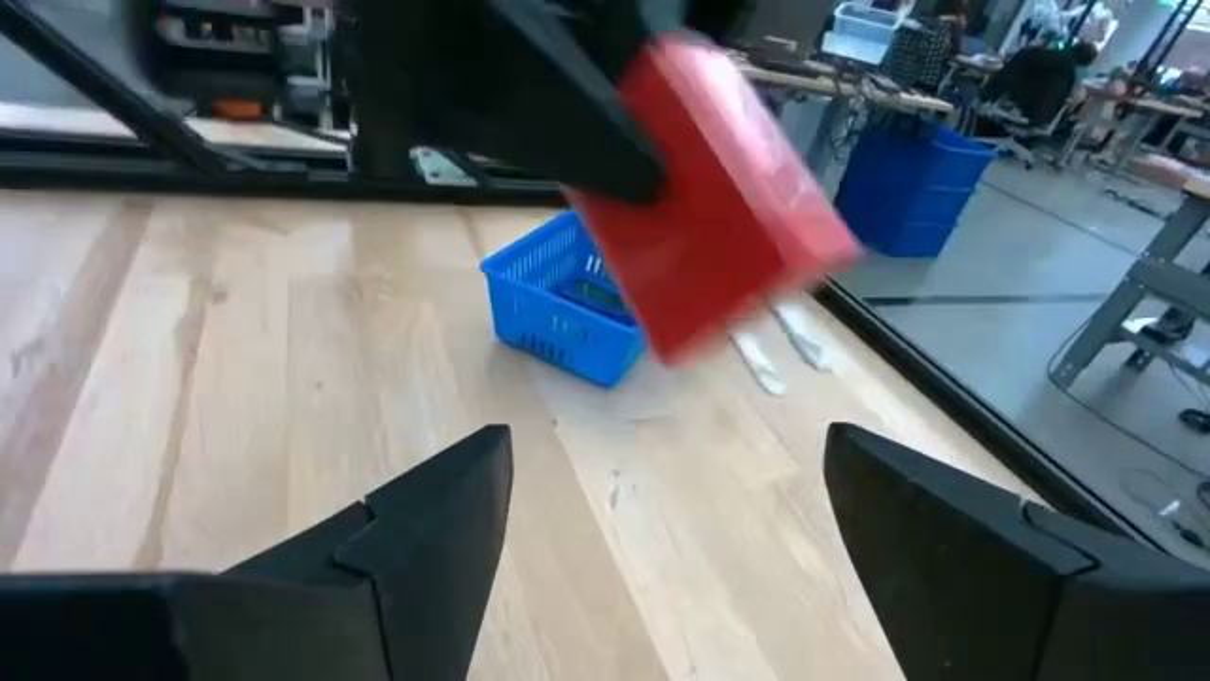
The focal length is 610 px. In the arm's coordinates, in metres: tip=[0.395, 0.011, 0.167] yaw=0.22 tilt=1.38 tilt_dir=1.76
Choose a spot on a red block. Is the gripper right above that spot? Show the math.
Red block: pixel (742, 235)
Where the gripper would land: below the picture
Offset right in the picture: about 0.010 m
Offset up in the picture: about 0.030 m
Picture right, in the arm's axes = (cos(yaw), sin(yaw)) = (cos(0.22), sin(0.22)) = (0.976, 0.218)
Picture up, in the arm's axes = (-sin(yaw), cos(yaw)) = (-0.218, 0.976)
Move = offset right * picture right + offset up * picture up = 0.010 * (0.976, 0.218) + 0.030 * (-0.218, 0.976) = (0.003, 0.031) m
Goal = tip + move = (0.395, 0.011) + (0.003, 0.031) = (0.398, 0.042) m
Length of the move = sqrt(0.003^2 + 0.031^2) = 0.031 m
Lined up (within 0.02 m)? 0.031 >= 0.02, so no
